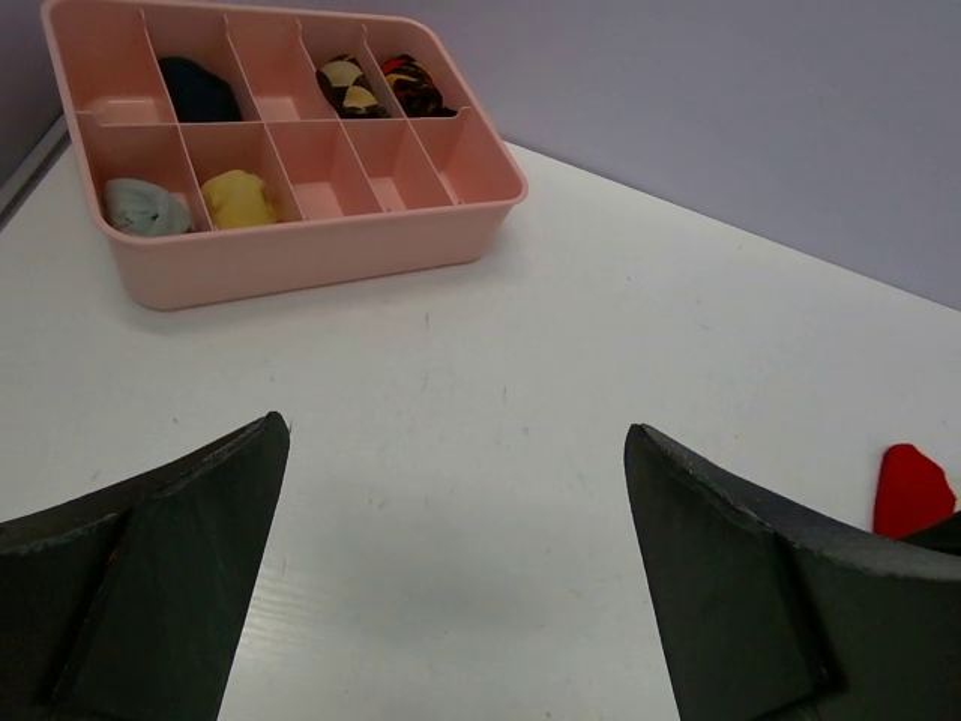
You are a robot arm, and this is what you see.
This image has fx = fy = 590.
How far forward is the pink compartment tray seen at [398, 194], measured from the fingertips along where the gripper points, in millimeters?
The approach-axis offset between the TCP and the pink compartment tray seen at [398, 194] is 379 millimetres.
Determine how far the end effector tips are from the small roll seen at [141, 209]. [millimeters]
Right now, the small roll seen at [141, 209] is 351 millimetres from the gripper tips.
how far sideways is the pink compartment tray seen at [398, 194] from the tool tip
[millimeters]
Taken left-right from the claw, the pink compartment tray seen at [398, 194] is located 72 millimetres to the left.
